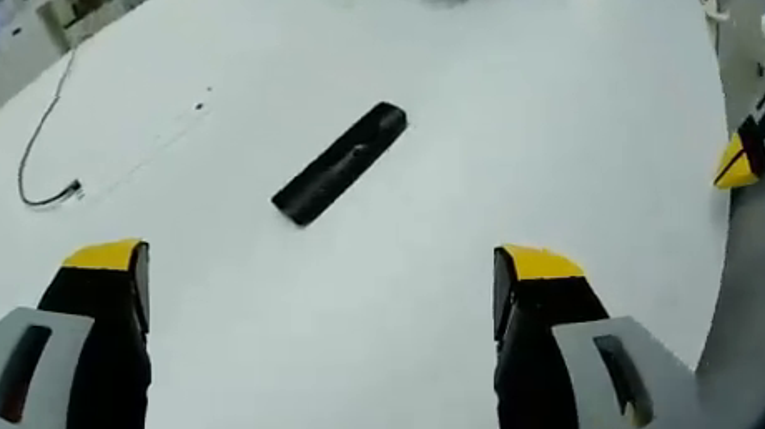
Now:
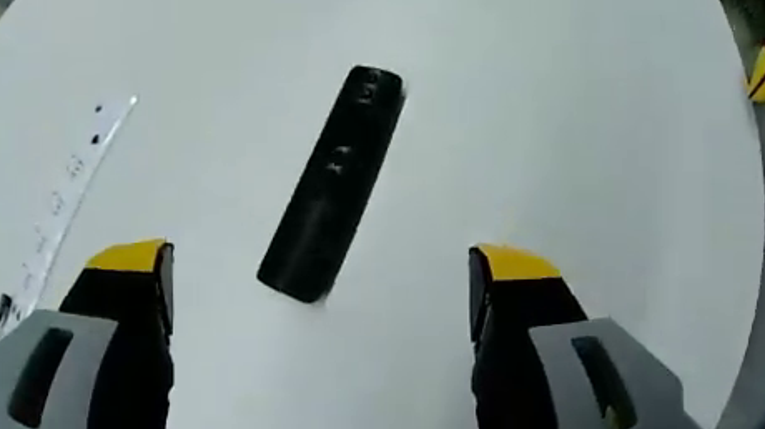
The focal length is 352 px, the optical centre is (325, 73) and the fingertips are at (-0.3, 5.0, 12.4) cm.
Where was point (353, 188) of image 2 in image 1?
[353, 170]
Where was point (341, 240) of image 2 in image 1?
[334, 194]
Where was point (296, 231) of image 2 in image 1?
[309, 181]
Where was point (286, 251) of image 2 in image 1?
[298, 190]
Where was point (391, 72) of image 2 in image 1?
[404, 111]
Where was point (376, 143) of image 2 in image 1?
[376, 150]
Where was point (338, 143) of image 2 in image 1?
[356, 142]
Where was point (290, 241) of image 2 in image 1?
[303, 185]
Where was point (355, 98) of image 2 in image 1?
[376, 121]
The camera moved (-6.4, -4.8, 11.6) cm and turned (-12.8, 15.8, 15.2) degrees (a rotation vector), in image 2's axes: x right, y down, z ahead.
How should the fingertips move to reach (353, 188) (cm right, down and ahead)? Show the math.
In image 1: (353, 170)
Lens distortion: small
With the camera's turn undone = (353, 170) rotated by (12.8, -15.8, -15.2) degrees = (270, 92)
Shift in y = 92 - 188 = -96 px
Pixels from centre = 92 - 73 = 19 px
Depth = (focal length * move down - pixels from centre * move ahead) / shift = (352 * (-4.8) - 19 * 11.6) / (-96) = (-1689.6 - 220.4) / (-96) = -1910 / (-96) = 19.9 cm
Right of the camera ~ 1.6 cm
Down from the camera ~ 6.8 cm
From the fingertips = (right, down, depth) - fingertips = (1.6, 6.8, 19.9) - (-0.3, 5.0, 12.4) = (1.9, 1.8, 7.5) cm
Between the fingers? no
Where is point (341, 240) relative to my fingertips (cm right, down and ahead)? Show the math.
In image 1: (334, 194)
Lens distortion: small
With the camera's turn undone = (334, 194) rotated by (12.8, -15.8, -15.2) degrees = (259, 119)
Shift in y = 119 - 240 = -121 px
Pixels from centre = 119 - 73 = 46 px
Depth = (focal length * move down - pixels from centre * move ahead) / shift = (352 * (-4.8) - 46 * 11.6) / (-121) = (-1689.6 - 533.6) / (-121) = -2223.2 / (-121) = 18.4 cm
Right of the camera ~ 0.9 cm
Down from the camera ~ 9.5 cm
From the fingertips = (right, down, depth) - fingertips = (0.9, 9.5, 18.4) - (-0.3, 5.0, 12.4) = (1.2, 4.5, 6.0) cm
Between the fingers? no
